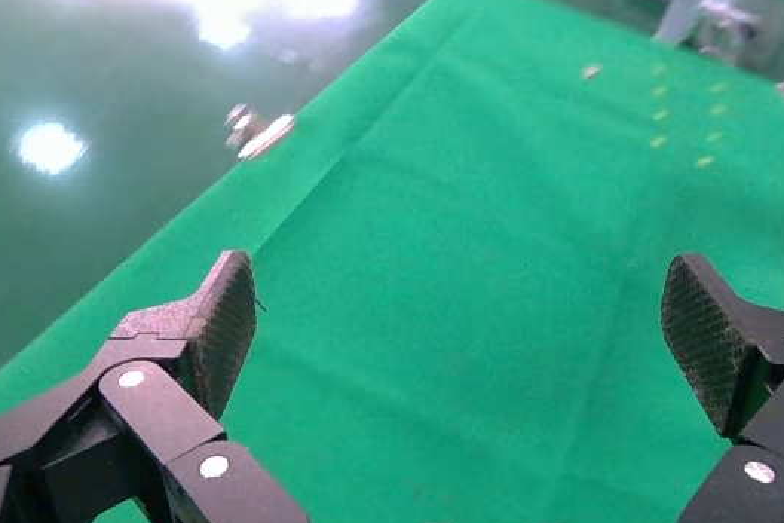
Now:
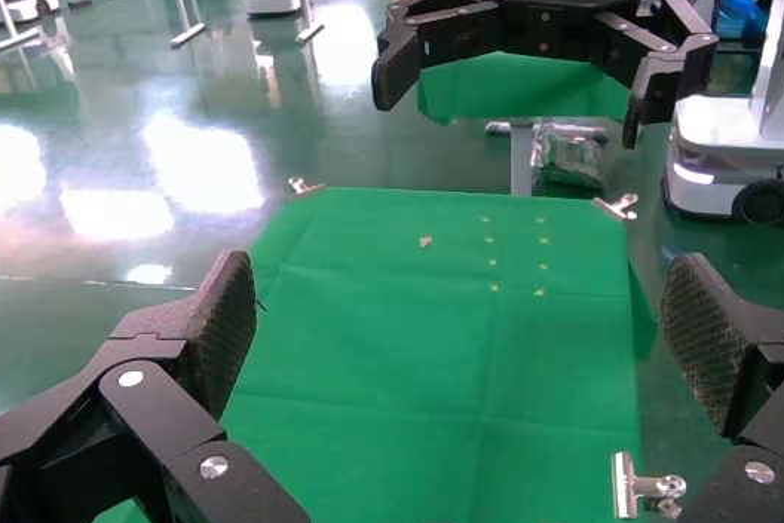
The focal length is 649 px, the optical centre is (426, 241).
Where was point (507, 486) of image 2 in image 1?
[642, 338]
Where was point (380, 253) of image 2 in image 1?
[542, 69]
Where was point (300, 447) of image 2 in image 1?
[440, 236]
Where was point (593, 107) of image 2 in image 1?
out of view
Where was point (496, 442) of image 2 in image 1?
[637, 293]
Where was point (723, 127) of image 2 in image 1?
out of view
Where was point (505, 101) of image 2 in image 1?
out of view
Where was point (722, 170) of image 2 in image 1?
out of view
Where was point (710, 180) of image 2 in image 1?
out of view
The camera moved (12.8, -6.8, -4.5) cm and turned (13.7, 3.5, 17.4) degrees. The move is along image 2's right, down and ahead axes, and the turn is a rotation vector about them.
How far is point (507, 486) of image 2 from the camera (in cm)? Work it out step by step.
Match in image 1: (642, 338)
Lens distortion: small
Without the rotation = (642, 338) rotated by (-13.7, -3.5, -17.4) degrees = (653, 432)
Parallax in x = 653 − 507 = 146 px
Pixels from centre = 653 − 426 = 227 px
Depth = (focal length × move right − pixels from centre × move ahead) / parallax = (649 × 12.8 − 227 × (-4.5)) / 146 = (8307.2 − (-1021.5)) / 146 = 9328.7 / 146 = 63.9 cm
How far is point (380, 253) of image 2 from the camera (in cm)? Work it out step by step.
Match in image 1: (542, 69)
Lens distortion: small
Without the rotation = (542, 69) rotated by (-13.7, -3.5, -17.4) degrees = (467, 207)
Parallax in x = 467 − 380 = 87 px
Pixels from centre = 467 − 426 = 41 px
Depth = (focal length × move right − pixels from centre × move ahead) / parallax = (649 × 12.8 − 41 × (-4.5)) / 87 = (8307.2 − (-184.5)) / 87 = 8491.7 / 87 = 97.6 cm
